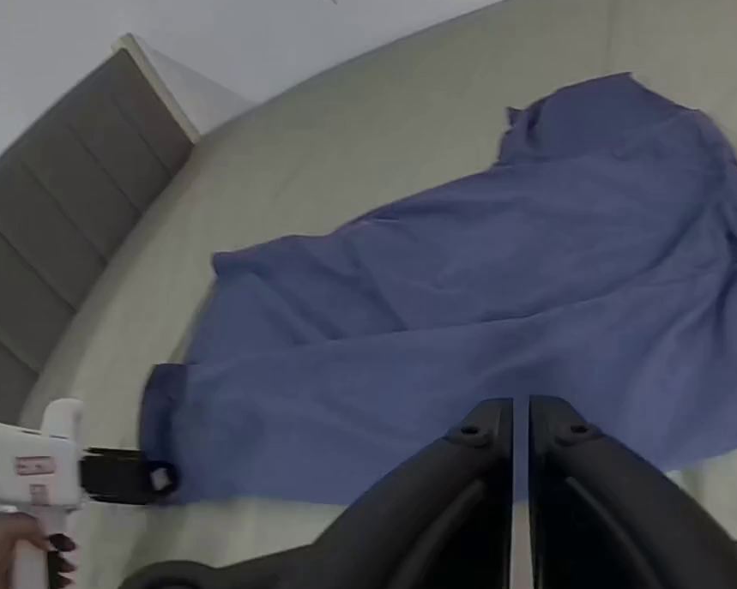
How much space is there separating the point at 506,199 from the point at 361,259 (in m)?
0.157

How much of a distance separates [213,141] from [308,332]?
95.8cm

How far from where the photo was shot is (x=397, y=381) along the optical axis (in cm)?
38.3

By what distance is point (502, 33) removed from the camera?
755 millimetres

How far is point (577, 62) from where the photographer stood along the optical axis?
559mm

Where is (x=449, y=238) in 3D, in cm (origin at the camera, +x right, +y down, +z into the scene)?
(7.5, -5.2, 44.9)

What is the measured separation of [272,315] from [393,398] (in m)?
0.205

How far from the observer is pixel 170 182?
4.194 ft

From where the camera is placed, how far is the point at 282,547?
1.161ft

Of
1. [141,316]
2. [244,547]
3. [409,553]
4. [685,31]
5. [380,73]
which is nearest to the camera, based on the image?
[409,553]

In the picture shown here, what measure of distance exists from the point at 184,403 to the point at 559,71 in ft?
2.031

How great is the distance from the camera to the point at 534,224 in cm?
40.4

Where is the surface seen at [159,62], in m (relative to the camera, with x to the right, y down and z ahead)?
(-0.646, -0.619, 1.251)

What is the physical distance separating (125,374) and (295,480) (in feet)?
1.341

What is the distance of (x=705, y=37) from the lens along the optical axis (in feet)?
1.469

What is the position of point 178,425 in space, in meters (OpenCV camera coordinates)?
(-0.208, 0.143, 0.505)

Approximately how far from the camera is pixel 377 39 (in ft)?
3.471

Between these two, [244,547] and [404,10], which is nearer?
[244,547]

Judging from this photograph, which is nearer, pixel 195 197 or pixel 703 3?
pixel 703 3

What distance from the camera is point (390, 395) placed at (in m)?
0.380

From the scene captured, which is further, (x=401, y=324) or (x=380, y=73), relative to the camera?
(x=380, y=73)

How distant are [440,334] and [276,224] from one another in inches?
15.12

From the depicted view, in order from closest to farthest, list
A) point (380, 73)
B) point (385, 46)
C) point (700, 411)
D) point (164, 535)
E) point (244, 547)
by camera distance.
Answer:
point (700, 411)
point (244, 547)
point (164, 535)
point (380, 73)
point (385, 46)
